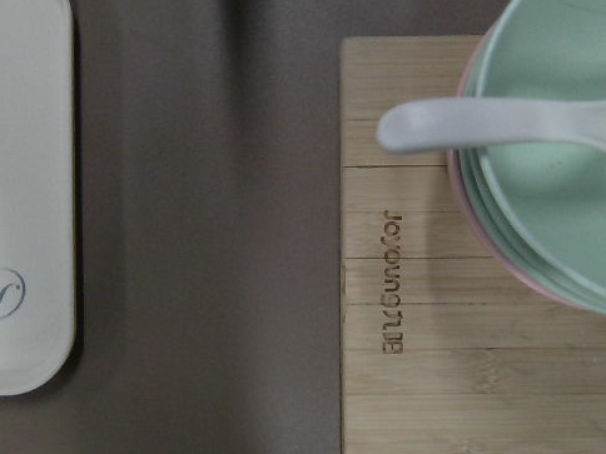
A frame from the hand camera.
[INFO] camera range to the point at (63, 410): 29.1 centimetres
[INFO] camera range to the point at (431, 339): 28.2 centimetres
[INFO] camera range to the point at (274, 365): 29.2 centimetres
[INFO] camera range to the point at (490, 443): 28.2 centimetres
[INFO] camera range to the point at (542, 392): 28.3 centimetres
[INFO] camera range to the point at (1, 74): 29.5 centimetres
